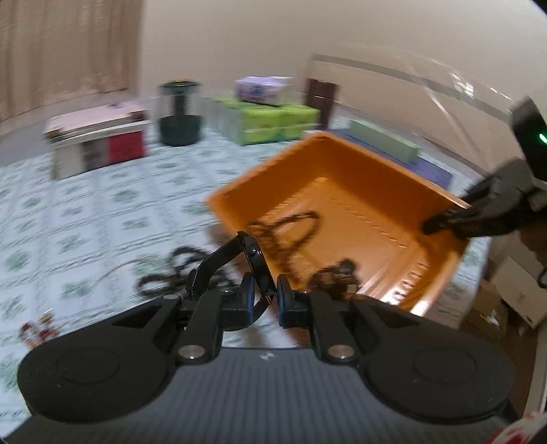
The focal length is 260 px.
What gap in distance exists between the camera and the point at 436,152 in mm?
970

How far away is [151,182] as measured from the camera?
40.8 cm

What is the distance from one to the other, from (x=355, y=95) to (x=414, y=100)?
40.9 centimetres

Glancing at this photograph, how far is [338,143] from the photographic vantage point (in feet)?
1.08

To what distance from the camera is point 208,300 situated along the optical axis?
0.295 feet

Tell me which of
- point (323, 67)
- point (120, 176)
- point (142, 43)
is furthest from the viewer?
point (323, 67)

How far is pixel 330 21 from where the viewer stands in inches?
55.12

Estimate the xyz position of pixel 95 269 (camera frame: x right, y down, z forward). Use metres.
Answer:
(-0.196, 0.060, 0.239)

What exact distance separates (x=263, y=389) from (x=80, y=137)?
537 mm

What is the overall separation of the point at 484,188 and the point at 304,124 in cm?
54.9

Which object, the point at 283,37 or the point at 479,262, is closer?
the point at 479,262

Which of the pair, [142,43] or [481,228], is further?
[142,43]

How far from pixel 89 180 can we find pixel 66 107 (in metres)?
1.30

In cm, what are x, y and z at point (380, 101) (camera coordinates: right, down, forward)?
(67.4, -68.9, 129.6)

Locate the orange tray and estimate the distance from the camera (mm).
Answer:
(359, 177), 326 mm

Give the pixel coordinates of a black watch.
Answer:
(251, 263)

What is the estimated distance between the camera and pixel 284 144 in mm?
617

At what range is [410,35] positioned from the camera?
3.375 ft

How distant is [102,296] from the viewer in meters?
0.21
